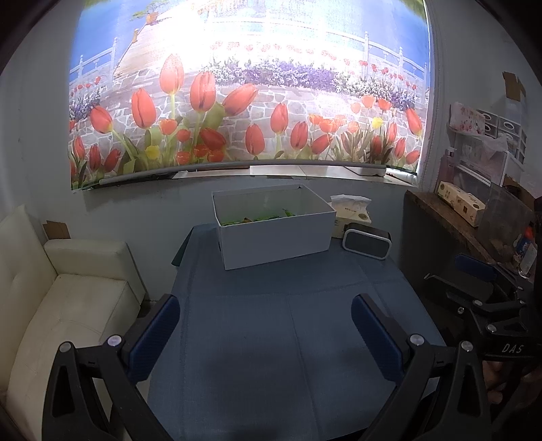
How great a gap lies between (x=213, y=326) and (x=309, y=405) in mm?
221

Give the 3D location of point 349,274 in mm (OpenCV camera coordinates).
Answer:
(202, 98, 484)

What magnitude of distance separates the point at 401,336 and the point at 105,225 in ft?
3.330

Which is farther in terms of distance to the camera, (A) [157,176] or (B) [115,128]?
(A) [157,176]

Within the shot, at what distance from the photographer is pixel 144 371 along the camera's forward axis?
2.47 inches

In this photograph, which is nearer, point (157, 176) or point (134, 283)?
point (157, 176)

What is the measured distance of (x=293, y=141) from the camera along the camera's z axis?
0.630 metres

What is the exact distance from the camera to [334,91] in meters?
0.538

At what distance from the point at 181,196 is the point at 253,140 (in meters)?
0.322

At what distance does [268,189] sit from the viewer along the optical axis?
63.1 cm

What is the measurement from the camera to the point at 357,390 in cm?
24.7

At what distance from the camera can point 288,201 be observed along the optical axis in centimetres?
67.1

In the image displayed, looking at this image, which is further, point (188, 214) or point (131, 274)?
point (131, 274)

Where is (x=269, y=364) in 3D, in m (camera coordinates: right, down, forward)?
(0.003, 0.214, 0.297)

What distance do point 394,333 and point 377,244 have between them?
502mm

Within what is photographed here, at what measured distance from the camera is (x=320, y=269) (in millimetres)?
498

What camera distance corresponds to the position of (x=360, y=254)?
0.547 meters
